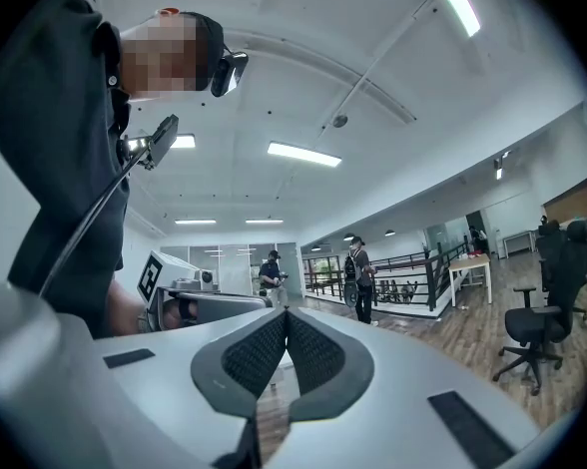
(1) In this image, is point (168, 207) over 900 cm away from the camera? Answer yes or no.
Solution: no
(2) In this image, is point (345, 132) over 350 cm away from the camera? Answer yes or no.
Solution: no
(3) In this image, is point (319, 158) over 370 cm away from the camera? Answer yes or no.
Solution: no
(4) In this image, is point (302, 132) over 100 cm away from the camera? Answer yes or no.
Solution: yes
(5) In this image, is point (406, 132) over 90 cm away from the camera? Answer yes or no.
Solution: yes
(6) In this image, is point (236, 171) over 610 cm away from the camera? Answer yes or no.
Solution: no
